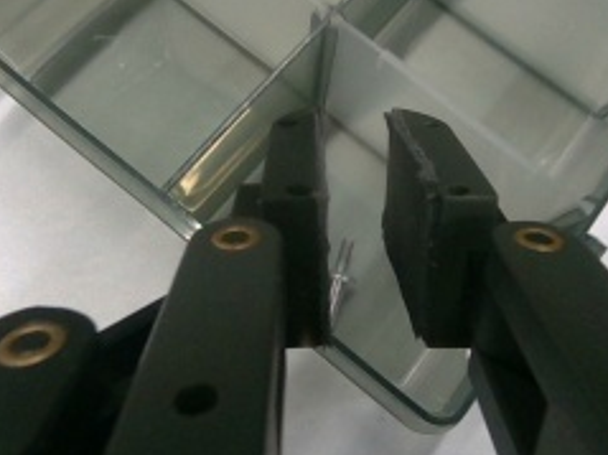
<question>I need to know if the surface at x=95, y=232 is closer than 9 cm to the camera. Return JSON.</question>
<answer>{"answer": false}</answer>
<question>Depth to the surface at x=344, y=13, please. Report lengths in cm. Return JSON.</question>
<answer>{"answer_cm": 11.3}</answer>
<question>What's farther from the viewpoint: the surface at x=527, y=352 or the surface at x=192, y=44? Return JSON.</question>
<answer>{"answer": "surface at x=192, y=44"}</answer>
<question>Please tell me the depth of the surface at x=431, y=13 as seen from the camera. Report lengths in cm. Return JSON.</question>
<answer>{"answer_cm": 15.5}</answer>
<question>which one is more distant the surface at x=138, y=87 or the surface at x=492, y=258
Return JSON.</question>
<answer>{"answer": "surface at x=138, y=87"}</answer>
